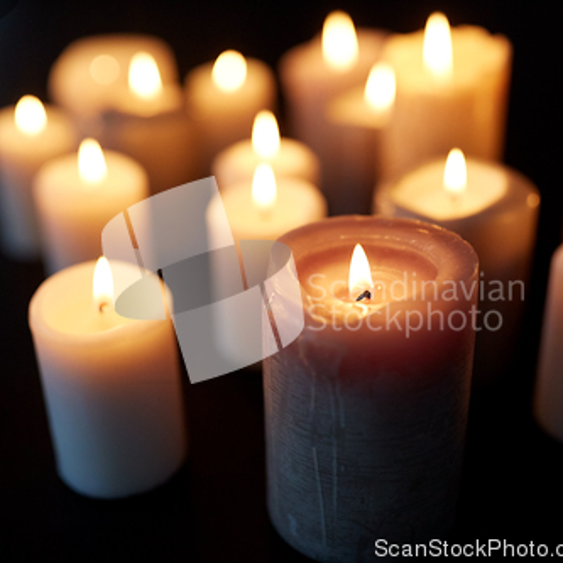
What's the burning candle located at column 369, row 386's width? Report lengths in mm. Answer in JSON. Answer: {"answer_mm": 68}
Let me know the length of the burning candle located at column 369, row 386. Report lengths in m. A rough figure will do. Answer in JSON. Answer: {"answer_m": 0.11}
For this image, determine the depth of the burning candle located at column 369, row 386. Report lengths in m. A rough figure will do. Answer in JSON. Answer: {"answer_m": 0.42}
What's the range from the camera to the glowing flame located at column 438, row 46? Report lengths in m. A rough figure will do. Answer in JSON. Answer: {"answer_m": 0.61}
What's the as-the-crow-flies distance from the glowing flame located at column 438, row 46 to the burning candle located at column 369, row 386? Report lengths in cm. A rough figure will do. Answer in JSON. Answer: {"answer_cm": 24}
